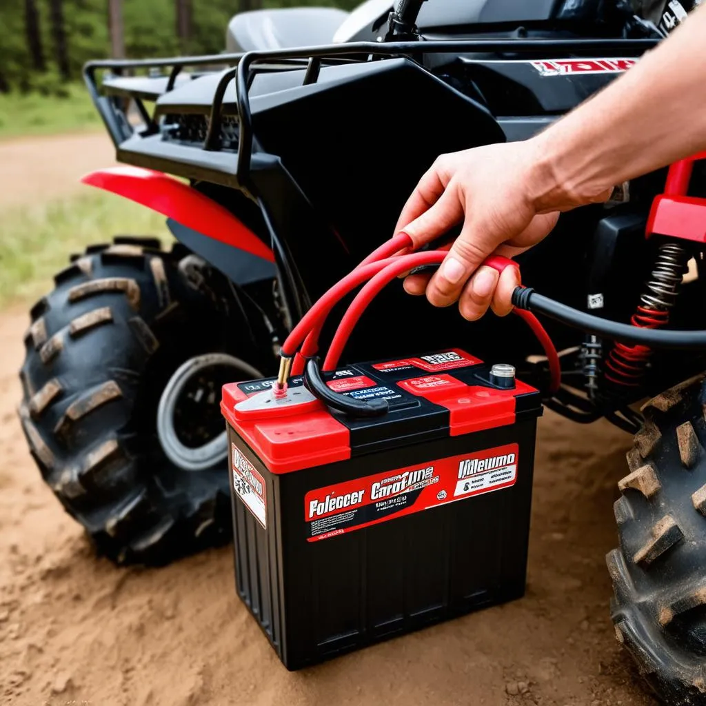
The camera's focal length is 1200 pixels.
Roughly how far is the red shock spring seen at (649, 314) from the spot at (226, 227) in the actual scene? 0.61 m
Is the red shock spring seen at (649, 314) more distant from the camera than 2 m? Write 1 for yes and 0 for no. 0
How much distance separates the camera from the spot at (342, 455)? 1.38 m
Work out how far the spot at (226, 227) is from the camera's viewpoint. 1.68 m
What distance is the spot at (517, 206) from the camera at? 1.23 m
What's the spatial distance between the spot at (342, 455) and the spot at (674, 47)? 0.57 m
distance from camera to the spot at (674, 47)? 1.10 m
